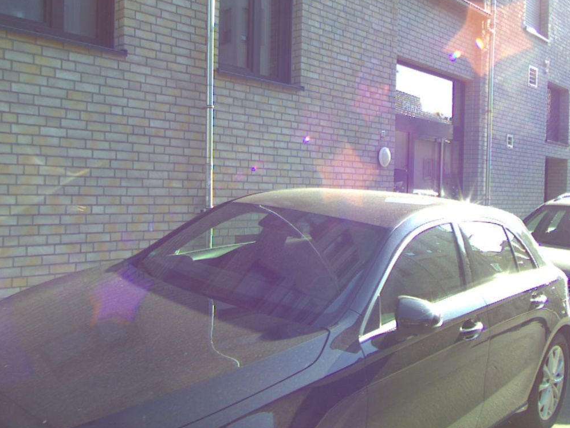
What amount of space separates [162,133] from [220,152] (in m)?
0.78

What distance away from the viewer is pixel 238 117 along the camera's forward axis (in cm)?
623

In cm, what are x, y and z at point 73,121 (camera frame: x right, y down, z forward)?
(-182, -76, 466)

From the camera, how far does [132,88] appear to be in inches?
201

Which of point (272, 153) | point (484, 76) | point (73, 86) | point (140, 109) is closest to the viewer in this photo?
point (73, 86)

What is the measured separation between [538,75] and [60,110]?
1139 centimetres

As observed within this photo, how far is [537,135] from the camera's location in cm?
1309

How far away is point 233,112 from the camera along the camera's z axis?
6.14 metres

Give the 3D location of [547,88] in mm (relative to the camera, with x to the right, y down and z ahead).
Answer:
(5640, -2669, 13477)

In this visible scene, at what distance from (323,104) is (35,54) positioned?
3912mm

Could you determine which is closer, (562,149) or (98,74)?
(98,74)

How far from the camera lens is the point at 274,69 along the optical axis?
7.26 m

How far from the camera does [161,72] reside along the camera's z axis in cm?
537

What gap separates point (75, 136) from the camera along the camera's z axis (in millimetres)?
4684

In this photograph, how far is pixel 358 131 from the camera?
26.3 feet

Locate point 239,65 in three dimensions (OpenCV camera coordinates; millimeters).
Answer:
(-538, -1642, 6499)

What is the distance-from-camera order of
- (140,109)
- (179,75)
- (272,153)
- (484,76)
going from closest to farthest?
(140,109) → (179,75) → (272,153) → (484,76)

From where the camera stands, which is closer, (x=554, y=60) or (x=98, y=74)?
(x=98, y=74)

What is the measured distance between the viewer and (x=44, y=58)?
4416 mm

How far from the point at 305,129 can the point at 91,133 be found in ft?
9.89

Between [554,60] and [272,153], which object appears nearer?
[272,153]

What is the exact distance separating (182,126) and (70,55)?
4.36 feet

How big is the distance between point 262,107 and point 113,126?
2026 millimetres
